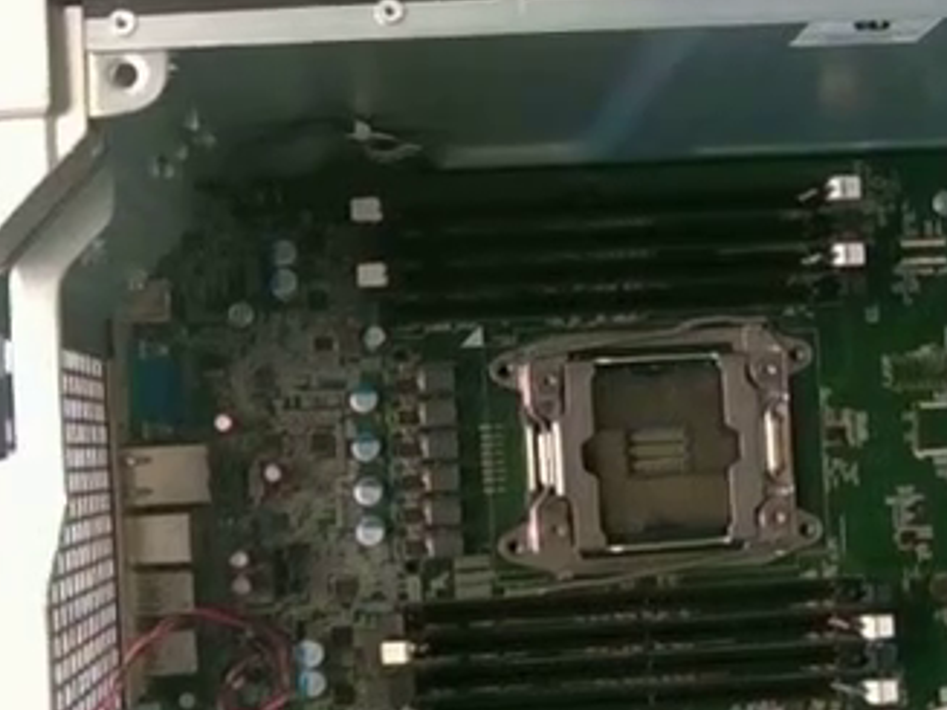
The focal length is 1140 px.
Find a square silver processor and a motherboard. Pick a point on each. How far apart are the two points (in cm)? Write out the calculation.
Square silver processor: at (655, 433), depth ≈ 35.9 cm
Motherboard: at (592, 468), depth ≈ 35.8 cm
Gap across the image ≈ 2.3 cm
Depth gap = 35.9 - 35.8 = 0.1 cm
Distance = sqrt(gap across the image^2 + depth gap^2) = sqrt(2.3^2 + 0.1^2) = 2.3 cm
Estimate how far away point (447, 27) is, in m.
0.215
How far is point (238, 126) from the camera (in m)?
0.289
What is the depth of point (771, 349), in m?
0.359
